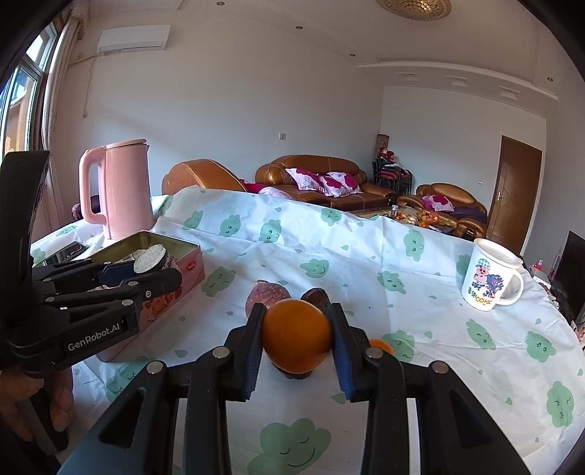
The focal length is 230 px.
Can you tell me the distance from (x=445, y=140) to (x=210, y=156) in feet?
13.022

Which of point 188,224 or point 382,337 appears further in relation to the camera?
point 188,224

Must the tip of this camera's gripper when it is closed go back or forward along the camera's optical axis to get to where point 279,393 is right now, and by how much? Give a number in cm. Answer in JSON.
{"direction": "forward", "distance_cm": 3.1}

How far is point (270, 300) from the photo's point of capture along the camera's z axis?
21.0 centimetres

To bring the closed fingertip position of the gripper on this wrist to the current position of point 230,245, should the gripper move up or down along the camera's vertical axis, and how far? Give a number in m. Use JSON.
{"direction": "up", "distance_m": 0.048}

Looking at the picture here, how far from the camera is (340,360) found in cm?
8.2

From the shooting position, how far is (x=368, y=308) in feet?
0.892

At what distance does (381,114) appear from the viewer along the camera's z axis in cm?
389.9

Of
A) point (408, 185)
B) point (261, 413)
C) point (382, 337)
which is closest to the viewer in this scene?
point (261, 413)

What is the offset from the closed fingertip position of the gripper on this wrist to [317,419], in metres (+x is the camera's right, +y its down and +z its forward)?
(0.016, 0.095, 0.010)

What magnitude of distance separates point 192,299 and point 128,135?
94.10 inches

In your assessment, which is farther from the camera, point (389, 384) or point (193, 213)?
point (193, 213)

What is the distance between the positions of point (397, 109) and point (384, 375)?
507.0 centimetres

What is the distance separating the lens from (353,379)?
0.064 meters

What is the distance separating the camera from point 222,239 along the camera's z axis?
422mm

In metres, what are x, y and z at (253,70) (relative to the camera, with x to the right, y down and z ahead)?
(-0.526, -2.267, 2.098)

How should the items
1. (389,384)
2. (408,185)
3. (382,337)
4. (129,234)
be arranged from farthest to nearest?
(408,185) → (129,234) → (382,337) → (389,384)

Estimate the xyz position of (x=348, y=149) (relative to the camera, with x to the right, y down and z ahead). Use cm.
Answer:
(94.7, -183.1, 364.1)

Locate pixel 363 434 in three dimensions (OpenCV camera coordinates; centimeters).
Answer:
(5.3, 14.2, 12.4)

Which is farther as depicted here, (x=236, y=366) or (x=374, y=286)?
(x=374, y=286)

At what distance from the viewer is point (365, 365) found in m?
0.070

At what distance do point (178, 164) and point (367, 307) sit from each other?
1654 millimetres

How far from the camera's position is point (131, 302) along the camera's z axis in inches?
3.72

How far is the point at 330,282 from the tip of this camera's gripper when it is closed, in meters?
0.197

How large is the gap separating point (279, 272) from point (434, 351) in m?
0.237

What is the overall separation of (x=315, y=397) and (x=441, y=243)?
378 mm

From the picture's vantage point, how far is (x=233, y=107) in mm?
2189
